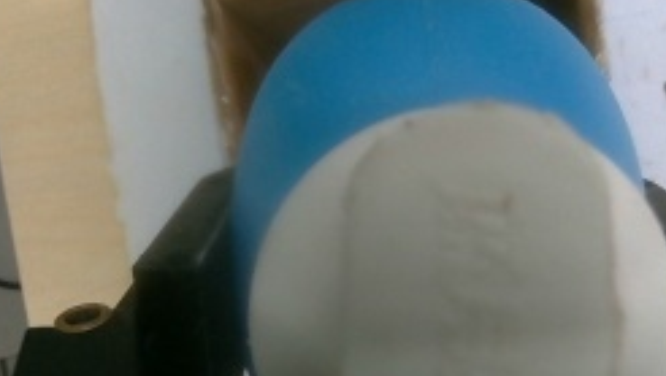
Judging by depth only, is the spot at pixel (x=337, y=1) nearer to the viewer than the spot at pixel (x=142, y=96)? Answer: yes
What depth would a depth sensor at the camera report for the spot at pixel (x=93, y=263) in centimeters? Digits only. Answer: 36.4
Quick one: depth of the spot at pixel (x=44, y=74) in centimeters? Digits only. Answer: 36.7
The spot at pixel (x=380, y=277) closer than the spot at pixel (x=180, y=52)? Answer: yes
How far away does the spot at pixel (x=96, y=252) sit from the point where this was shot in centimeters? Digits only. Answer: 36.3
Estimate the true distance between the spot at pixel (x=380, y=277) and the spot at pixel (x=180, y=52). [centimeters] Digits only. Answer: 30.4
